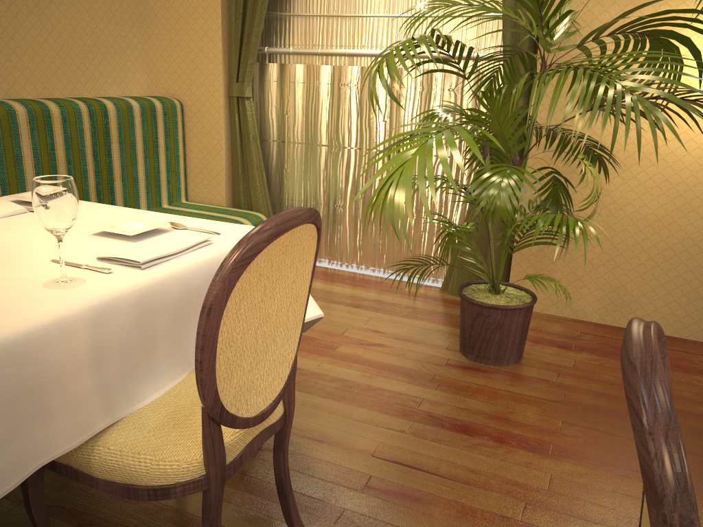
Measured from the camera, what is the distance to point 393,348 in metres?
2.83

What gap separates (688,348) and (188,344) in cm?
251

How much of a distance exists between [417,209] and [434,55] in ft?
2.89

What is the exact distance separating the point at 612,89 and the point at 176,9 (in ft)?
9.39

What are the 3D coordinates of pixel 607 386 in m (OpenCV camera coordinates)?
(1.08, 0.52, 2.55)

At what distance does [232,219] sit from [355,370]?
1.48 m

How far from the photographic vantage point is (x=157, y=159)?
12.4ft

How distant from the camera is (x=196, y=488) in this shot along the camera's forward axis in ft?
4.03

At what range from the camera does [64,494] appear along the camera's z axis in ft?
5.86

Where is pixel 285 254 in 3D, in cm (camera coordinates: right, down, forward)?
(-13, -2, 123)

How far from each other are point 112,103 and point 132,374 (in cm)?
252

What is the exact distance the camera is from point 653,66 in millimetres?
2362

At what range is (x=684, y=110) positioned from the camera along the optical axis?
2.17 meters

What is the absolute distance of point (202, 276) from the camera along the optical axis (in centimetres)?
152

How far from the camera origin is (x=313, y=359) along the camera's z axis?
2.68 metres

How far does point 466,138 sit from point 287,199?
2141mm

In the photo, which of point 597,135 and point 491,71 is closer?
point 491,71

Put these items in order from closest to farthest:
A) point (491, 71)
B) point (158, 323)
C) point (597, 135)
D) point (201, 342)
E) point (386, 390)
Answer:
point (201, 342)
point (158, 323)
point (386, 390)
point (491, 71)
point (597, 135)

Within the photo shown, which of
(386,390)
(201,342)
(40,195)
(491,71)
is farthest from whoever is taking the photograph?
(491,71)

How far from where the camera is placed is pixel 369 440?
6.93 feet

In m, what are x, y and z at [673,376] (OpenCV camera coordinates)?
(1.41, 0.50, 2.67)

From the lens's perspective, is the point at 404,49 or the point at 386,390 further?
the point at 386,390

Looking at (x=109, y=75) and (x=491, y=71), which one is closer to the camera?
(x=491, y=71)
